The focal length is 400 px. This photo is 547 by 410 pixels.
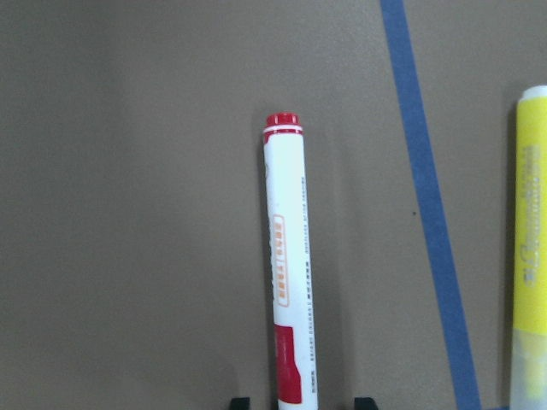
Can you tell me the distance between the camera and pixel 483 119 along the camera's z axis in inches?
6.49

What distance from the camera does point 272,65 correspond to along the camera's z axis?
0.538ft

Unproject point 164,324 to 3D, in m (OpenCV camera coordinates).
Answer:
(-0.043, 0.047, 0.157)

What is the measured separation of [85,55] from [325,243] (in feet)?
0.410

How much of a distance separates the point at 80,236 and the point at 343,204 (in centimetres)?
10.6

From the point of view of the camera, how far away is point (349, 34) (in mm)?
165

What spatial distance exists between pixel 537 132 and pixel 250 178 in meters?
0.112

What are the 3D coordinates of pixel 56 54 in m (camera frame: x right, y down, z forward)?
(-0.089, -0.063, 0.162)

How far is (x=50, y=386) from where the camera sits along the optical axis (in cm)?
15.5

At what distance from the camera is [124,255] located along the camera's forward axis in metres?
0.159

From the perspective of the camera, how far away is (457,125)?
0.539 feet

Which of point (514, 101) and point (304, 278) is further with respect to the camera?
point (514, 101)

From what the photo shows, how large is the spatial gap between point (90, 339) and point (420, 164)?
0.150 meters

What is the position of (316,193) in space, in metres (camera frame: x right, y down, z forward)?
(0.018, -0.005, 0.162)

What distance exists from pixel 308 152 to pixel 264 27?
0.181ft

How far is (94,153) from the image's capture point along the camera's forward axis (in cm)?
16.1

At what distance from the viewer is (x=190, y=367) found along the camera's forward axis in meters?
0.157

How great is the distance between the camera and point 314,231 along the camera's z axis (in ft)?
0.528

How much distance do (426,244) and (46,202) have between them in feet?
0.506
